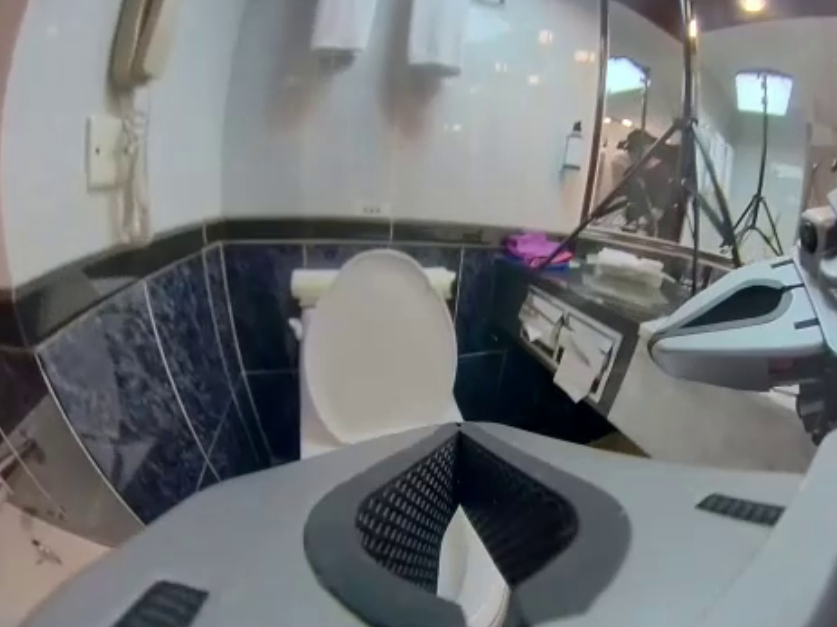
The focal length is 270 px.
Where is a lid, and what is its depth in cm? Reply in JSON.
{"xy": [378, 351], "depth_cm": 60.6}
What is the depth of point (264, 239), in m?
0.631
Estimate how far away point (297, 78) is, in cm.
52.7
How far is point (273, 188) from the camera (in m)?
0.602
